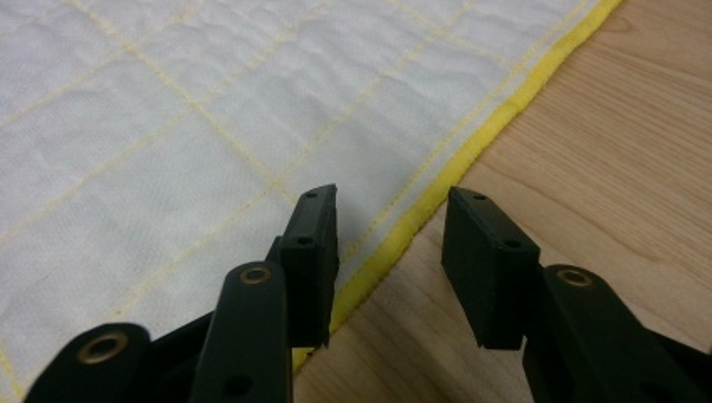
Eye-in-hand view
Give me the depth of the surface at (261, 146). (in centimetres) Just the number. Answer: 13.1
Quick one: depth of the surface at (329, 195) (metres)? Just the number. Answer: 0.090
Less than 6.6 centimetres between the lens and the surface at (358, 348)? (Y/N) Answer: N
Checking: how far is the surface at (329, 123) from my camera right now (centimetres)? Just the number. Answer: 13.6
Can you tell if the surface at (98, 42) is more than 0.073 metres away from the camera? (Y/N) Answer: Y
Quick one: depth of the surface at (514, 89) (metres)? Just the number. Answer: 0.142
